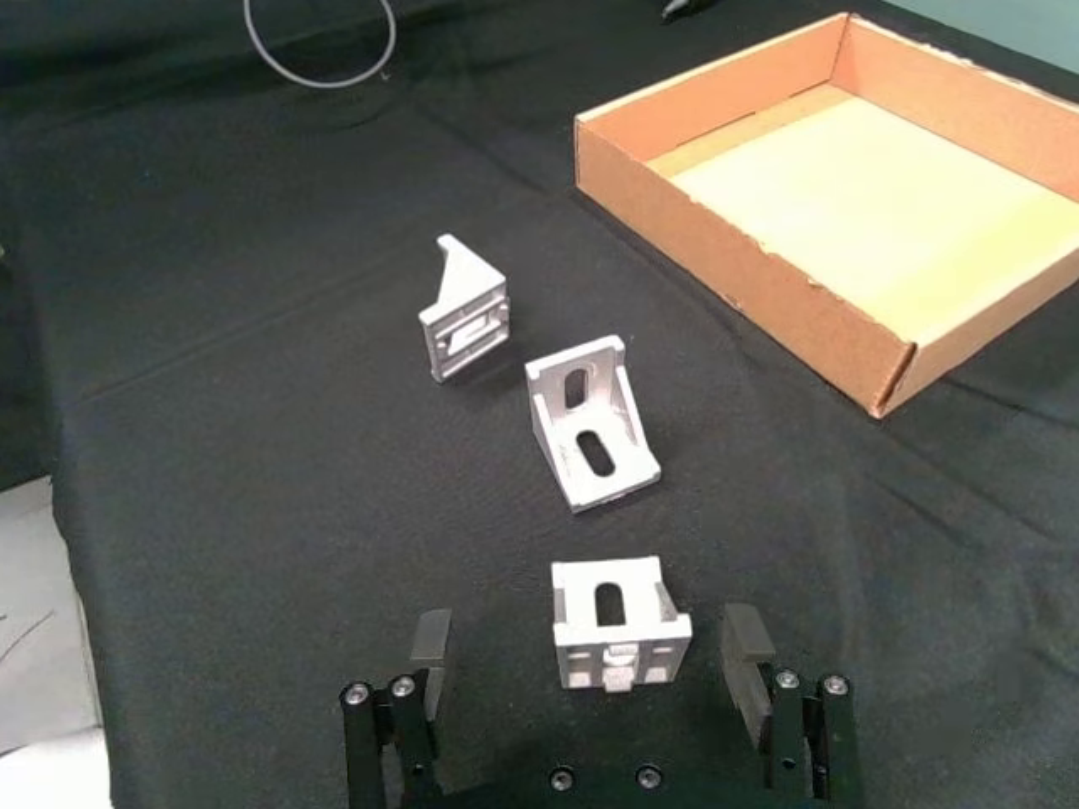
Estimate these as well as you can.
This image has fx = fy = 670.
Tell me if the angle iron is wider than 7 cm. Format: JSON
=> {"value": false}
